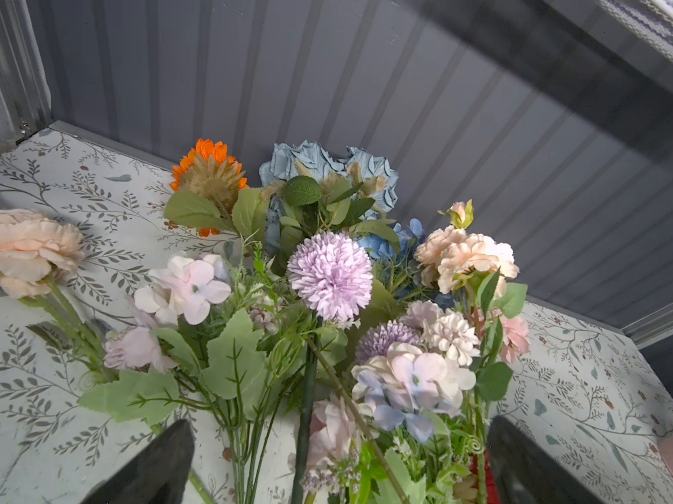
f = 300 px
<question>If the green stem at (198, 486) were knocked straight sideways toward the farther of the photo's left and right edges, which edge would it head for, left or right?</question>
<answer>Right.</answer>
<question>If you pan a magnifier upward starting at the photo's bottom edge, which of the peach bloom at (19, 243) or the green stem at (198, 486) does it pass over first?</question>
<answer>The green stem.</answer>
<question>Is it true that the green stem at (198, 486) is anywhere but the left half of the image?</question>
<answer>No.</answer>
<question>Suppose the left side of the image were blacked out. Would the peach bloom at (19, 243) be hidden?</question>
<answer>Yes.</answer>
